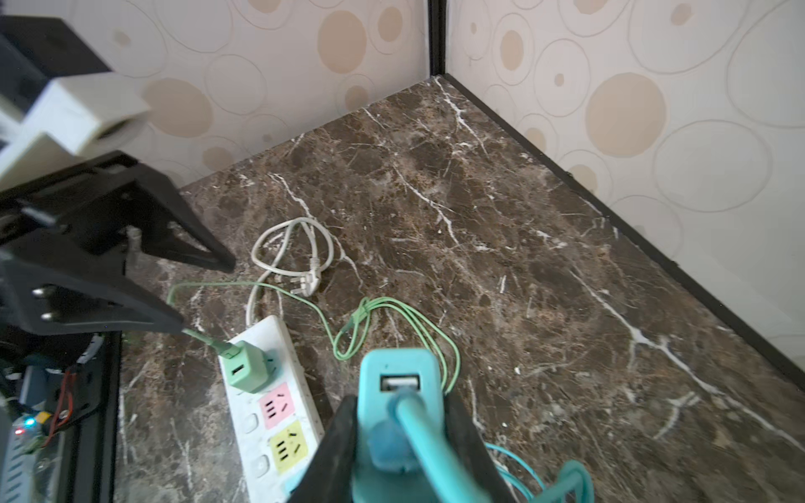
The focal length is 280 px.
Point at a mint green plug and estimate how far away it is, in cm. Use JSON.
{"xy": [247, 372], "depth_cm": 28.5}
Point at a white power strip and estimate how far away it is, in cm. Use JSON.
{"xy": [275, 416], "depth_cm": 30.7}
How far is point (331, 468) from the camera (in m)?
0.06
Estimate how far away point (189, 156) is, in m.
0.58
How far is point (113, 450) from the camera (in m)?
0.34
